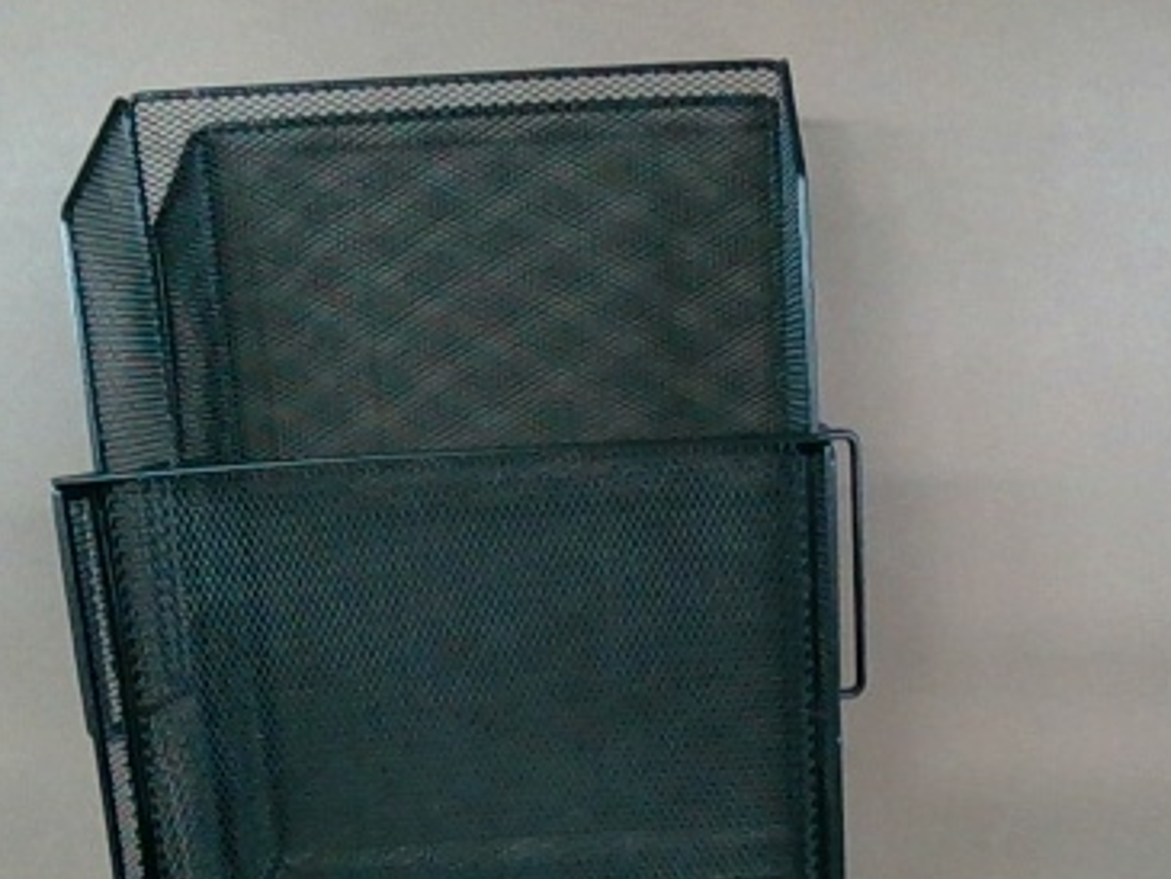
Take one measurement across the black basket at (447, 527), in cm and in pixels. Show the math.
Actual size ≈ 25.4 cm
Edge pixels: (69, 576), (835, 537)
Size in pixels = √((835 - 69)² + (576 - 537)²) = 767 px
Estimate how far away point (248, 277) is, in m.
0.526
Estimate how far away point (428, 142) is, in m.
0.519
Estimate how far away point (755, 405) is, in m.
0.538
